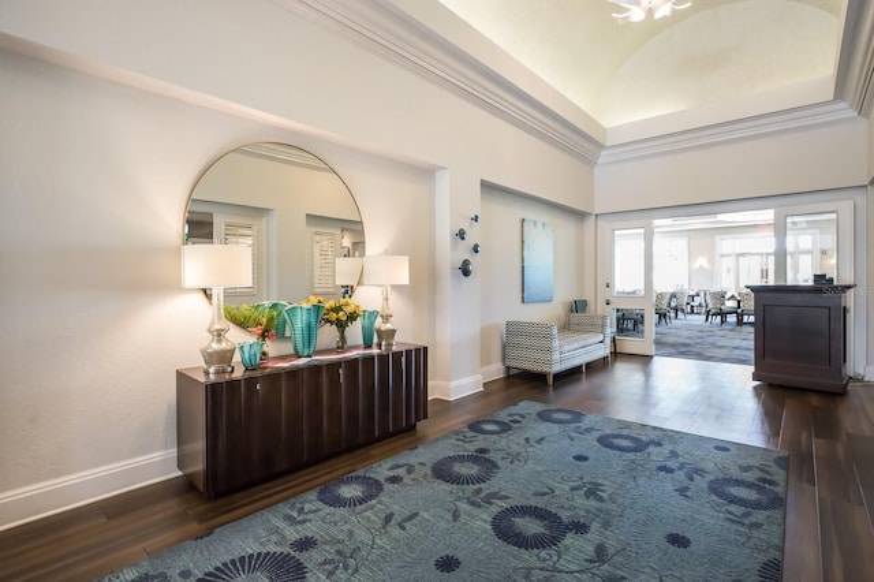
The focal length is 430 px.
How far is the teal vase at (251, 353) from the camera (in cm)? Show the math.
Opposite edges: (250, 340), (250, 370)
True size ~ 19.0 cm
Size in pixels = 370 - 340 = 30 px
Depth = focal length * true size / size in pixels = 430 * 19.0 / 30 = 272.3 cm
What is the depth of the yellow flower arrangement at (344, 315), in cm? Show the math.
Opposite edges: (322, 313), (361, 313)
True size ~ 31.5 cm
Size in pixels = 361 - 322 = 39 px
Depth = focal length * true size / size in pixels = 430 * 31.5 / 39 = 347.3 cm
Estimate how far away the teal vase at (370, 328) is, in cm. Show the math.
Opposite edges: (370, 309), (364, 347)
True size ~ 33.0 cm
Size in pixels = sqrt((370 - 364)**2 + (347 - 309)**2) = 38 px
Depth = focal length * true size / size in pixels = 430 * 33.0 / 38 = 373.4 cm
